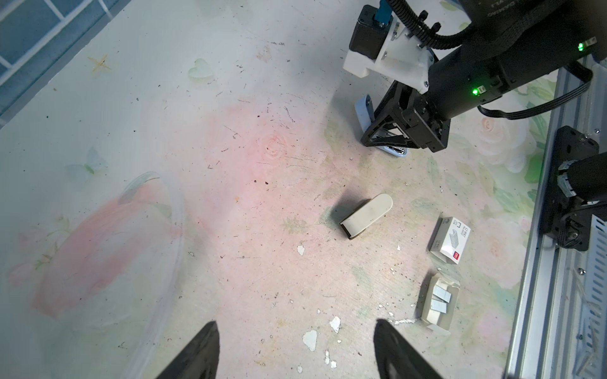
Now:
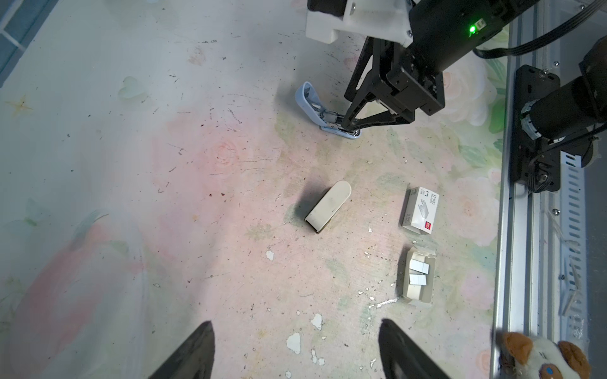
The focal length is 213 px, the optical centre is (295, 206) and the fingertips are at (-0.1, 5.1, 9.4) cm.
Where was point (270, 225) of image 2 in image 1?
[305, 222]
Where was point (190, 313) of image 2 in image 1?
[217, 287]
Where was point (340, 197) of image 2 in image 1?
[380, 209]
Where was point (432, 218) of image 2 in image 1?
[461, 249]
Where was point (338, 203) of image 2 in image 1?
[377, 214]
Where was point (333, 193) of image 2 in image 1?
[374, 204]
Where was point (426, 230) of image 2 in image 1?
[454, 260]
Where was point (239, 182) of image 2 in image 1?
[283, 175]
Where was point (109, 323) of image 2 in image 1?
[141, 279]
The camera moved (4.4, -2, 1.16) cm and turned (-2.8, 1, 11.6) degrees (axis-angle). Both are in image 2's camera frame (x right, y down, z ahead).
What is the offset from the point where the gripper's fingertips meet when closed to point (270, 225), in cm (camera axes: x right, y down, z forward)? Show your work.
Match in image 1: (305, 222)
Lens distortion: small
Corrected for the turn = (305, 222) rotated by (2.8, -1, -11.6) degrees = (303, 210)
Shift in x = 303 - 270 = 33 px
Pixels from centre = 303 - 295 = 8 px
Depth = (focal length * move right - pixels from centre * move ahead) / shift = (213 * 4.4 - 8 * 1.16) / 33 = (937.2 - 9.28) / 33 = 927.92 / 33 = 28.1 cm
Right of the camera = (x - centre x) * depth / focal length = (270 - 295) * 28.1 / 213 = -3.3 cm
Down from the camera = (y - centre y) * depth / focal length = (225 - 206) * 28.1 / 213 = 2.5 cm
From the fingertips = (right, down, depth) - fingertips = (-3.3, 2.5, 28.1) - (-0.1, 5.1, 9.4) = (-3.2, -2.6, 18.7) cm
Between the fingers? no
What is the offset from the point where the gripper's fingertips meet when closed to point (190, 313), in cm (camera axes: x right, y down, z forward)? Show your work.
Match in image 1: (217, 287)
Lens distortion: small
Corrected for the turn = (217, 287) rotated by (2.8, -1, -11.6) degrees = (231, 290)
Shift in x = 231 - 190 = 41 px
Pixels from centre = 231 - 295 = -64 px
Depth = (focal length * move right - pixels from centre * move ahead) / shift = (213 * 4.4 - (-64) * 1.16) / 41 = (937.2 - (-74.24)) / 41 = 1011.44 / 41 = 24.7 cm
Right of the camera: about -12.1 cm
Down from the camera: about 11.4 cm
From the fingertips = (right, down, depth) - fingertips = (-12.1, 11.4, 24.7) - (-0.1, 5.1, 9.4) = (-12.0, 6.3, 15.3) cm
Between the fingers? no
